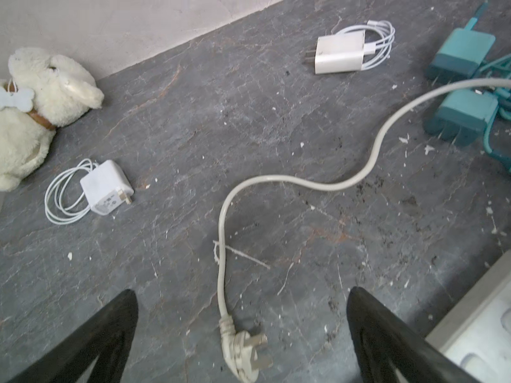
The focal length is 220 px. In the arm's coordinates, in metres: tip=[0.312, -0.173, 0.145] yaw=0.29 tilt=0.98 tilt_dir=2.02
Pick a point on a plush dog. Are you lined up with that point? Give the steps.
Plush dog: at (2, 115)
Where the gripper would land if it went straight down: (272, 304)
Error right in the image: about -0.361 m
Error up in the image: about 0.227 m
Image right, in the arm's axes = (cos(yaw), sin(yaw)) = (cos(0.29), sin(0.29)) = (0.958, 0.286)
Image up, in the arm's axes = (-sin(yaw), cos(yaw)) = (-0.286, 0.958)
Move = error right * image right + error up * image up = -0.361 * (0.958, 0.286) + 0.227 * (-0.286, 0.958) = (-0.411, 0.114) m
Goal = tip + move = (0.312, -0.173) + (-0.411, 0.114) = (-0.099, -0.059) m
Distance to move = sqrt((-0.411)^2 + 0.114^2) = 0.427 m
Lined up (within 0.02 m)? 0.427 >= 0.02, so no
